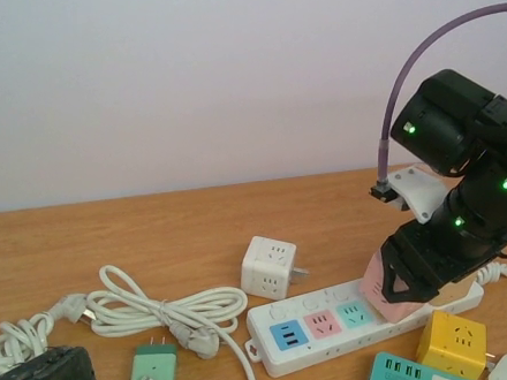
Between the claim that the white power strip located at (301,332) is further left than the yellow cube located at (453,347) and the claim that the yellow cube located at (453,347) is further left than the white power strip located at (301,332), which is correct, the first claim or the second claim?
the first claim
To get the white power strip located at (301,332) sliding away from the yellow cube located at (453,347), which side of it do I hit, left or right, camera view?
right
